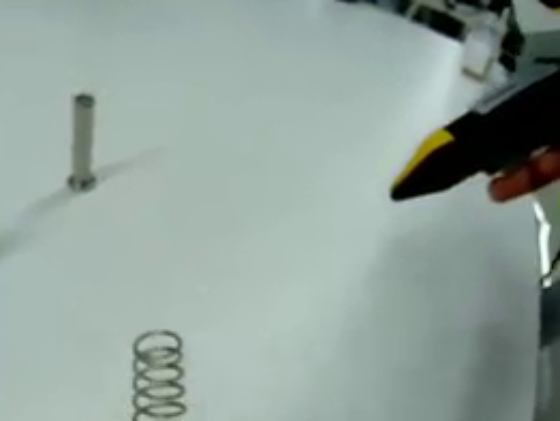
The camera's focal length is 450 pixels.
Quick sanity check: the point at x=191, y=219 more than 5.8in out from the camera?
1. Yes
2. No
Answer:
1
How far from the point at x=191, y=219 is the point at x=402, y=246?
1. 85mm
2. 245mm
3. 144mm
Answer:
3
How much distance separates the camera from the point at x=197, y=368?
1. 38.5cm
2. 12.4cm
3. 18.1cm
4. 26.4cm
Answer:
3
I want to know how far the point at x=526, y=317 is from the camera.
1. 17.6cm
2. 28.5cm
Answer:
2
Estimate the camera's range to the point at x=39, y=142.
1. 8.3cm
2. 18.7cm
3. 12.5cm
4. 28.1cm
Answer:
4
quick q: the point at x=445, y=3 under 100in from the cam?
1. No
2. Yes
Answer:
1
